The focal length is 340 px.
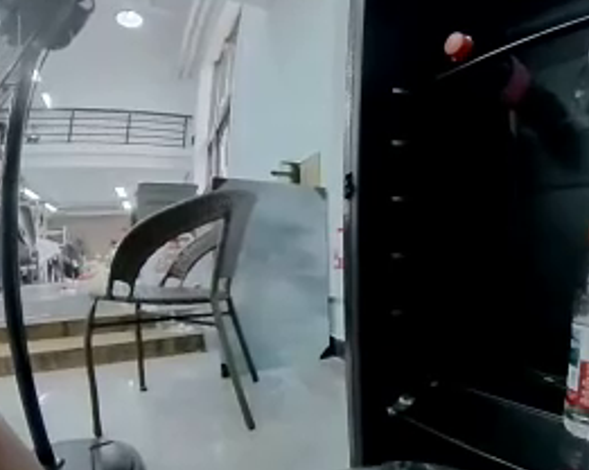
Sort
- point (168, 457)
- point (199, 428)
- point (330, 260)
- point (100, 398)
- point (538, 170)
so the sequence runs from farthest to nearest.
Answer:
point (330, 260)
point (100, 398)
point (199, 428)
point (168, 457)
point (538, 170)

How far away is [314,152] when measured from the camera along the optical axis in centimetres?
190.1

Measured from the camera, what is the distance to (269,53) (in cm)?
292.6

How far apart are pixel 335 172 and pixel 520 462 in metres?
1.540

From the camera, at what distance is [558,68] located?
0.426 m

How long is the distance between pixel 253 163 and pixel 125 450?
261.7 centimetres

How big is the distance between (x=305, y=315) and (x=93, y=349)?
112.9cm

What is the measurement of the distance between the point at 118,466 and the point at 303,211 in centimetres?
123.2

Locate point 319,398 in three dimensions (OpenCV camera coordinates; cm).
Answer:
(6.2, 54.7, 107.6)

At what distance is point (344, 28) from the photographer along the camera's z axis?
1.802 metres

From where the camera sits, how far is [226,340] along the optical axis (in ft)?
3.431

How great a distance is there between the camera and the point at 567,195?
16.00 inches

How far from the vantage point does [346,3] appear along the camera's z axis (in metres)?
1.832

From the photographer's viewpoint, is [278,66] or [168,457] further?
[278,66]

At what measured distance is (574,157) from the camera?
398 millimetres

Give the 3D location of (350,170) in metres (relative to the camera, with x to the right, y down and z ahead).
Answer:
(0.062, -0.075, 0.395)

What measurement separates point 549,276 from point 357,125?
0.367 metres

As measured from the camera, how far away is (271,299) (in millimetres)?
1530

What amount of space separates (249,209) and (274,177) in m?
0.801

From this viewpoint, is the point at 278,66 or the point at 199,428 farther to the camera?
the point at 278,66

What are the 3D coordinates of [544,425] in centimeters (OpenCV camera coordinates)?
(26.0, 20.3, 26.0)

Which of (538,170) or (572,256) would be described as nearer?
(572,256)

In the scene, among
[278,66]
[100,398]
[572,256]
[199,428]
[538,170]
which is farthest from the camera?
[278,66]
